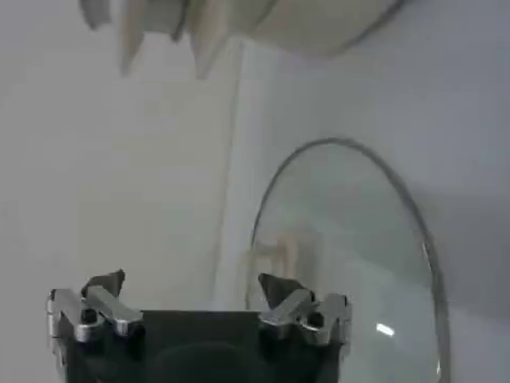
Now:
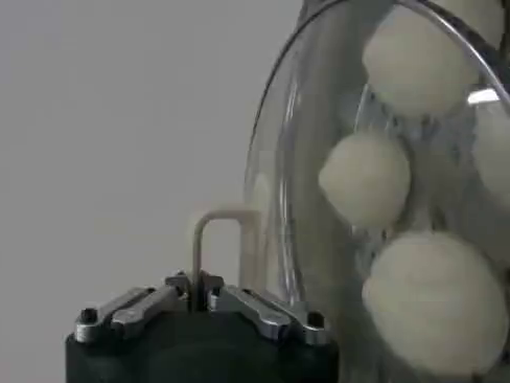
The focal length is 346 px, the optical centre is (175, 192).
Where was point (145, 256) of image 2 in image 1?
[19, 94]
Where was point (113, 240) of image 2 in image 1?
out of view
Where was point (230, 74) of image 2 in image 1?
out of view
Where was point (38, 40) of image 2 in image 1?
out of view
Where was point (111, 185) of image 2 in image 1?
out of view
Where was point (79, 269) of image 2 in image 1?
out of view
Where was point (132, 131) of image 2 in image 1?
out of view
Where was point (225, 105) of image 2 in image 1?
out of view
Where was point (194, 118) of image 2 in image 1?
out of view
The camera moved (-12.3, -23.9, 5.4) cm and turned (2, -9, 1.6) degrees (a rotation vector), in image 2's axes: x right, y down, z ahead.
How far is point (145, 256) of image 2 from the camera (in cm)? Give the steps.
Same point in image 1: (19, 94)
Lens distortion: small
Corrected for the turn = (19, 94) rotated by (-2, 9, -1.6) degrees = (79, 115)
Shift in y = 115 - 256 = -141 px
Pixels from centre = 115 - 192 = -77 px
Depth = (focal length × move down - pixels from centre × move ahead) / shift = (346 × (-23.9) - (-77) × 5.4) / (-141) = (-8269.4 - (-415.8)) / (-141) = -7853.6 / (-141) = 55.7 cm
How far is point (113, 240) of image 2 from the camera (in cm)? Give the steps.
Same point in image 1: out of view, so can't triangulate
Estimated depth ≈ 55.6 cm
